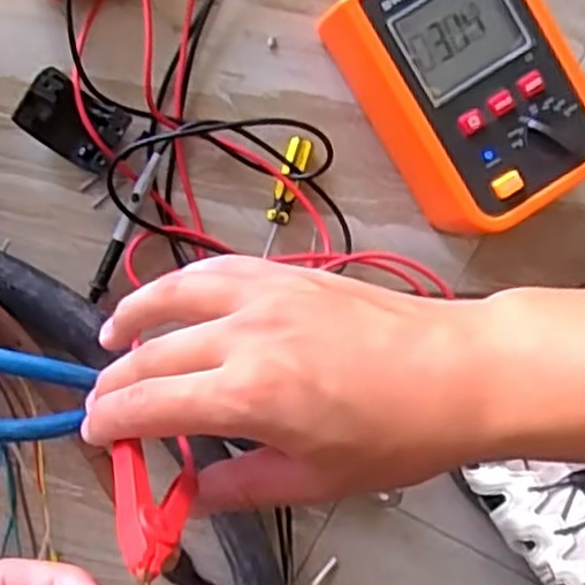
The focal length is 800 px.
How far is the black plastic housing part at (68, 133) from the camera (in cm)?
46.5
